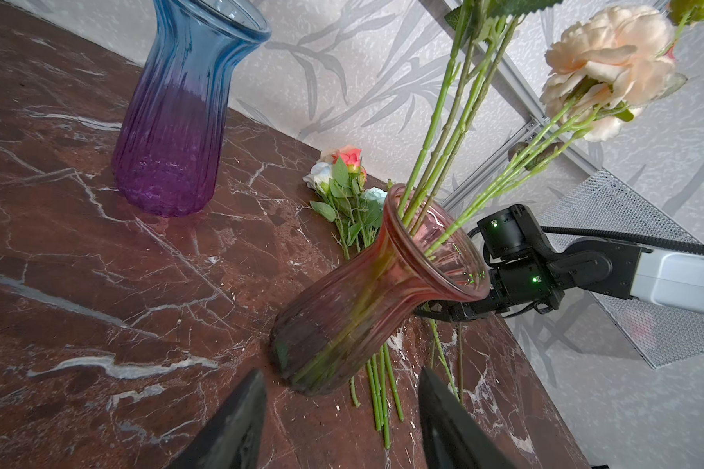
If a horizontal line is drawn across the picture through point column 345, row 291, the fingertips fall below it.
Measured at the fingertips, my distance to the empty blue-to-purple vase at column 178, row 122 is 0.269 m.
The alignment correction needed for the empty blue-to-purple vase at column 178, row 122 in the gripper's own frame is 0.153 m to the left and 0.064 m up.
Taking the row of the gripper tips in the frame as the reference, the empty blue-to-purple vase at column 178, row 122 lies above it.
